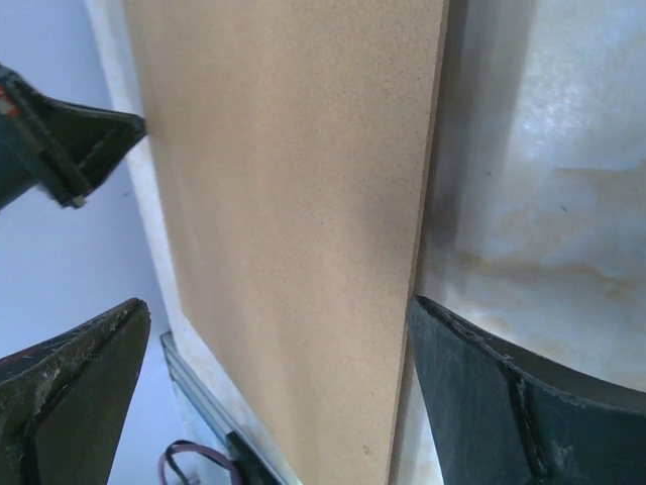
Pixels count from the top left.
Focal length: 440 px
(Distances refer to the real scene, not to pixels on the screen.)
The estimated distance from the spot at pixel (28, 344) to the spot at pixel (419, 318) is 537 millimetres.
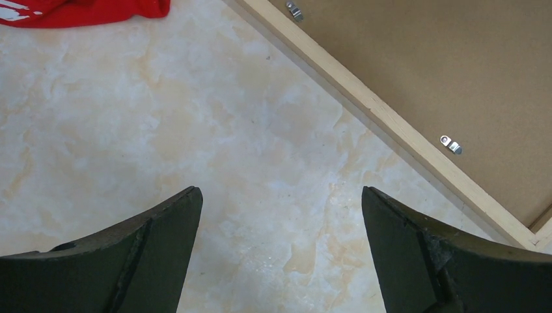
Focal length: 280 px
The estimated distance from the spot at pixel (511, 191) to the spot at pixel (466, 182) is 49 millimetres.
